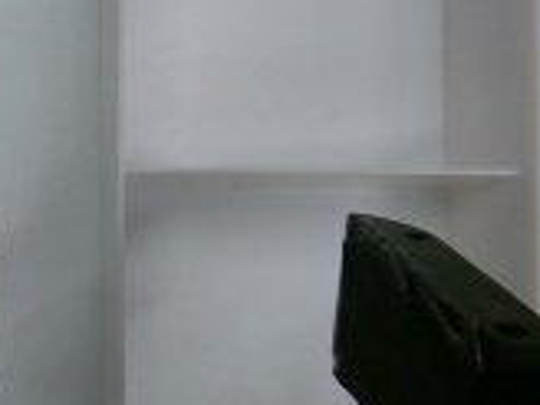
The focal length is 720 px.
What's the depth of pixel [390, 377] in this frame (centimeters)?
Approx. 9.2 cm.
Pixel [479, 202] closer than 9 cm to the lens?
No.
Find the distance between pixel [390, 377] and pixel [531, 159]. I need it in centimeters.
Approx. 9.3 cm.
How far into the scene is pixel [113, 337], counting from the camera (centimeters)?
Approx. 14.4 cm.
